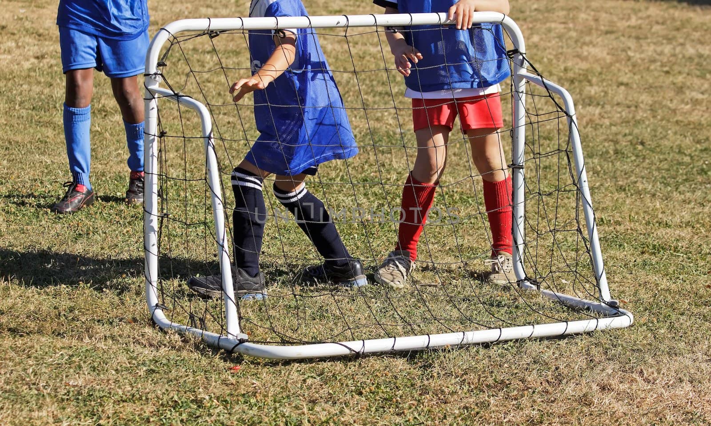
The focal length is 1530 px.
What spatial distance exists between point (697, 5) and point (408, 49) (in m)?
25.4

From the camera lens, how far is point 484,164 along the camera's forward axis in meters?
7.80

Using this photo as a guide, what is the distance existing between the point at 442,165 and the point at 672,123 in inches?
359

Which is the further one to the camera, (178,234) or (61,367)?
(178,234)

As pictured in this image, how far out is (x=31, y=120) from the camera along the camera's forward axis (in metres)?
13.1

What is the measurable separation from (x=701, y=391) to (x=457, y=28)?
1.96 m

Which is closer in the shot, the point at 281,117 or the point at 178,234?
the point at 281,117

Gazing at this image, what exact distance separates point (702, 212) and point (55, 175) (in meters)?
4.48

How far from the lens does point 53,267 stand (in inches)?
293

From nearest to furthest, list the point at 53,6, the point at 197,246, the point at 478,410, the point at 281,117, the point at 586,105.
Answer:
the point at 478,410, the point at 281,117, the point at 197,246, the point at 586,105, the point at 53,6

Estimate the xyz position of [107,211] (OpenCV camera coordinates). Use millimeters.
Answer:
(-1486, -7, 9156)

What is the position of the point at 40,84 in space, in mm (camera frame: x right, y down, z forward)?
(-3156, -1285, 15328)

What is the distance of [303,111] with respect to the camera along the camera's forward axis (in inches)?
263

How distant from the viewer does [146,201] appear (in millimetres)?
6305

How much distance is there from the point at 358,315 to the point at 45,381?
1.92m

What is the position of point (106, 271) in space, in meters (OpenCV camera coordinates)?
(-1.21, 0.29, 7.45)

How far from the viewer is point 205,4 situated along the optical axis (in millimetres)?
23219

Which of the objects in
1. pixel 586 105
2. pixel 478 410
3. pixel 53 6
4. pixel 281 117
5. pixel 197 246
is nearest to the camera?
pixel 478 410

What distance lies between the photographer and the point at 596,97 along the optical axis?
1800 cm

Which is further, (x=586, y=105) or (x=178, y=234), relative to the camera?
(x=586, y=105)

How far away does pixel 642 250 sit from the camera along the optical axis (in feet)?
29.9

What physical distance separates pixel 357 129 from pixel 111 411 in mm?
9364

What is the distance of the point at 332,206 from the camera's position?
1011 centimetres
